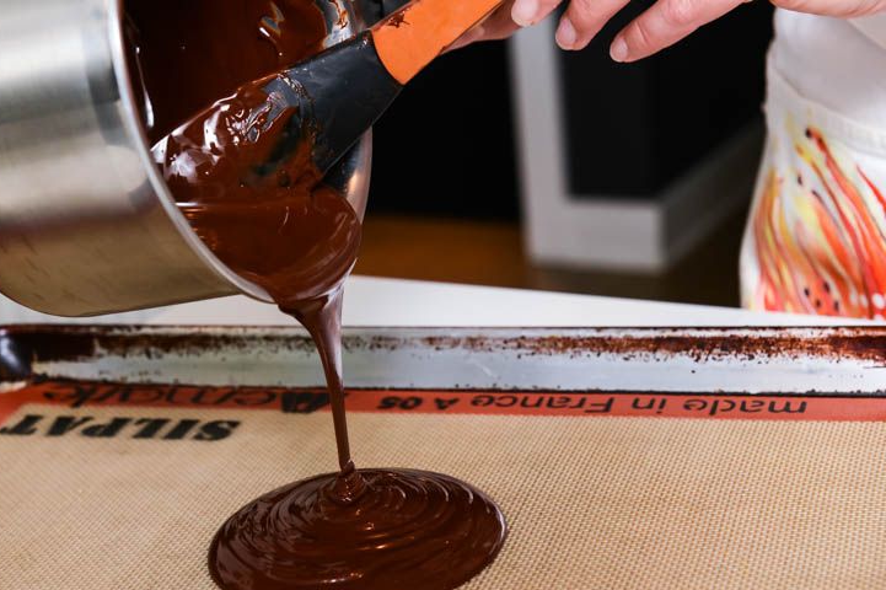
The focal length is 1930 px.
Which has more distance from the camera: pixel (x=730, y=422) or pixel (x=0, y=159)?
pixel (x=730, y=422)
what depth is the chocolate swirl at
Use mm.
663
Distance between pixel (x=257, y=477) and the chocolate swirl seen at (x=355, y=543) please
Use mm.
80
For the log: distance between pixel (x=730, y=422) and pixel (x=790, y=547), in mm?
84
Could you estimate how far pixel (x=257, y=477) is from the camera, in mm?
731
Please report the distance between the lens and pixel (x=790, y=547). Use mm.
646
